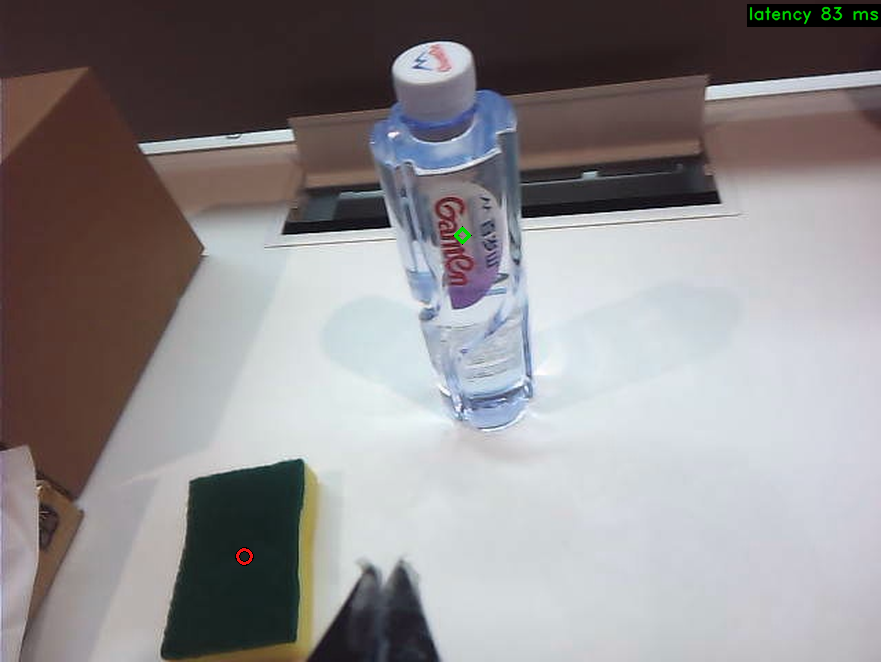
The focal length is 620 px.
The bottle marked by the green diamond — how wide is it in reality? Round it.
0.06 m or so.

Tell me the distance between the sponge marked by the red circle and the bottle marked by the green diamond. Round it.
Around 0.21 m, point to point.

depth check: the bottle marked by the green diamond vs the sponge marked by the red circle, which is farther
The sponge, it's more distant.

